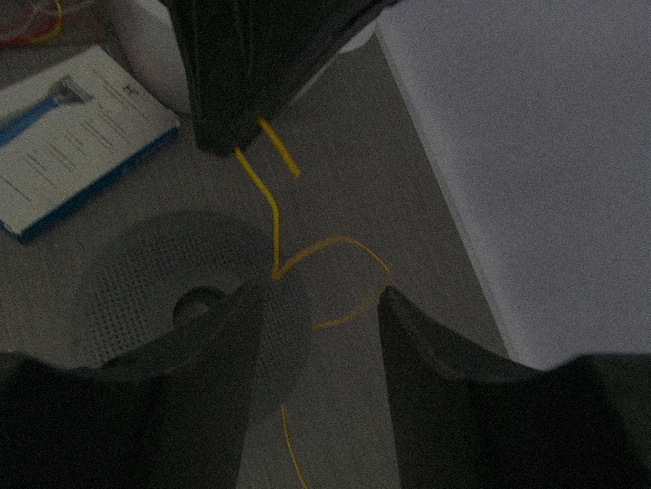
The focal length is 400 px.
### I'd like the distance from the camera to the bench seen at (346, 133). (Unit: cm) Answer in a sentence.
The depth of the bench seen at (346, 133) is 58.8 centimetres.

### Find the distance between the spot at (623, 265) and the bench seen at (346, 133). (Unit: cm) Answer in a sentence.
In the real scene, the spot at (623, 265) and the bench seen at (346, 133) are separated by 39.9 centimetres, point to point.

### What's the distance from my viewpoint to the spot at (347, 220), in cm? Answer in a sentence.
The camera sees the spot at (347, 220) at a depth of 53.4 centimetres.

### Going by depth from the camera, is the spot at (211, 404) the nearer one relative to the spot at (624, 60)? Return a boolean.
True

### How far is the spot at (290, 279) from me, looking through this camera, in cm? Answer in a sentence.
From the lens, the spot at (290, 279) is about 39.0 centimetres away.

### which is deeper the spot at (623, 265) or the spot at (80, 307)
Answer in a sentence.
As for the spot at (623, 265) and the spot at (80, 307), the farther away is the spot at (623, 265).

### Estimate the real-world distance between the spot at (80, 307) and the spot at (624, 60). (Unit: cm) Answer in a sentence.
Going straight from the spot at (80, 307) to the spot at (624, 60) covers 60.6 centimetres.

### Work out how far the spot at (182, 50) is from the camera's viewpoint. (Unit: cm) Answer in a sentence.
From the viewpoint of this photo, the spot at (182, 50) is 13.4 centimetres away.

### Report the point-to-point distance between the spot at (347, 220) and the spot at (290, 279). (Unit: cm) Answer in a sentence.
The spot at (347, 220) and the spot at (290, 279) sit about 17.0 centimetres from each other.

